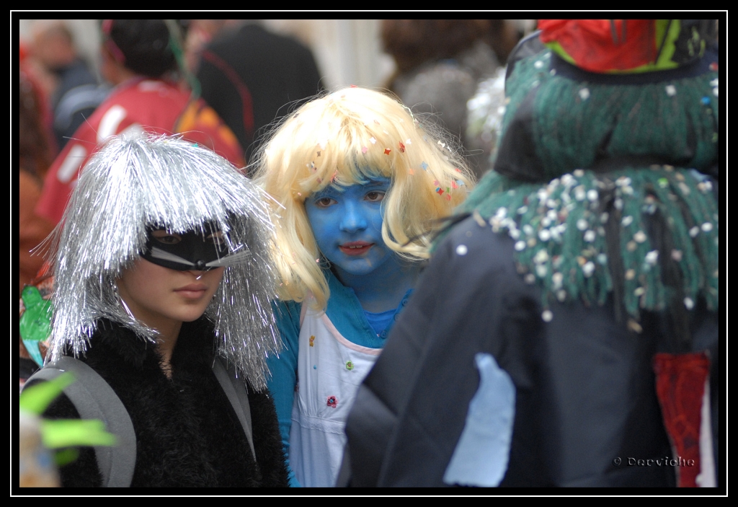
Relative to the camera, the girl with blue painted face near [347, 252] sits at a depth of 183.6 centimeters.
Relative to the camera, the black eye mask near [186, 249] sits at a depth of 160.8 centimeters.
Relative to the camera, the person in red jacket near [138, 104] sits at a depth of 277.1 centimeters.
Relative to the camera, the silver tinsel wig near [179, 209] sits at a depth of 158.6 centimeters.
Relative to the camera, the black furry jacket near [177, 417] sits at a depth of 160.7 centimeters.
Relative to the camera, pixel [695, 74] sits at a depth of 137.5 centimeters.
